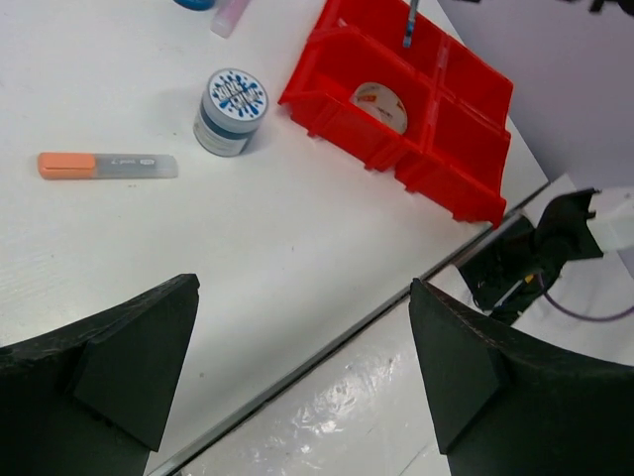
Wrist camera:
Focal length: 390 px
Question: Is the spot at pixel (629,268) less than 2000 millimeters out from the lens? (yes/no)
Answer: yes

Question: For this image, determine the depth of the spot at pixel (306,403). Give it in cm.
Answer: 39 centimeters

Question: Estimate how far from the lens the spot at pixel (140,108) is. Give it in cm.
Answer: 41 centimeters

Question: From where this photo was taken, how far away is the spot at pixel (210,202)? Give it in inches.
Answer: 16 inches

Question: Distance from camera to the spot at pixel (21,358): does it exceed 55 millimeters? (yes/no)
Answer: yes

